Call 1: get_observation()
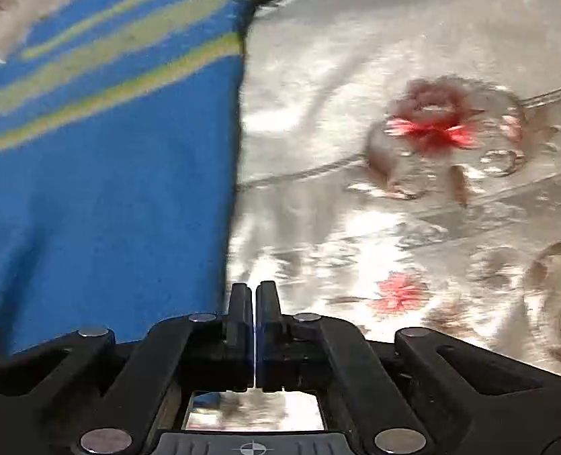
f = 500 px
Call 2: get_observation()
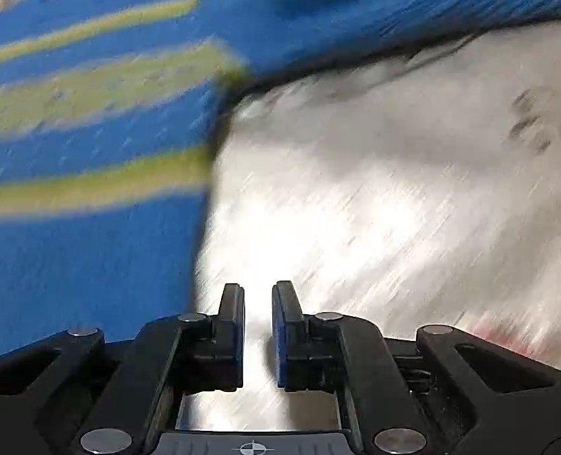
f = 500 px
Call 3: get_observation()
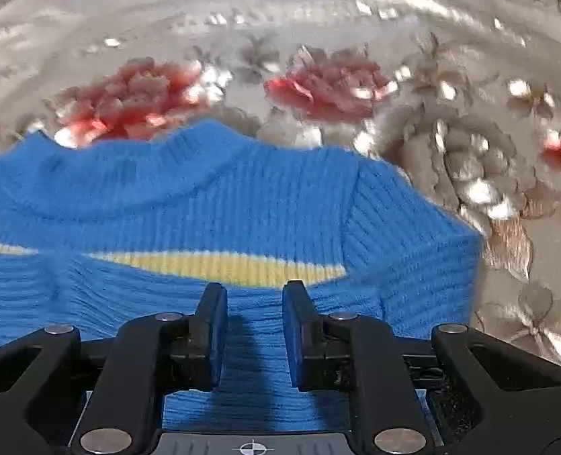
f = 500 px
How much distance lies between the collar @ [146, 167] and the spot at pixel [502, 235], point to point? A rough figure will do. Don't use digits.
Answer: one hundred seventy-six millimetres
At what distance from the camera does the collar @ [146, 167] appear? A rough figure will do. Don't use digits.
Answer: two hundred forty-nine millimetres
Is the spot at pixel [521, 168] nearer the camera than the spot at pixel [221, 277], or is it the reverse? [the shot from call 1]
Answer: the spot at pixel [521, 168]
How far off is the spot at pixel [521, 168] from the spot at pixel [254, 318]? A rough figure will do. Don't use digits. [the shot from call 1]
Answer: one hundred fifty-seven millimetres
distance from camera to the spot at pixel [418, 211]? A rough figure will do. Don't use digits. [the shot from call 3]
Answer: two hundred eleven millimetres
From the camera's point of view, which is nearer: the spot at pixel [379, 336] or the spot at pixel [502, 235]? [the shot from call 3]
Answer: the spot at pixel [379, 336]
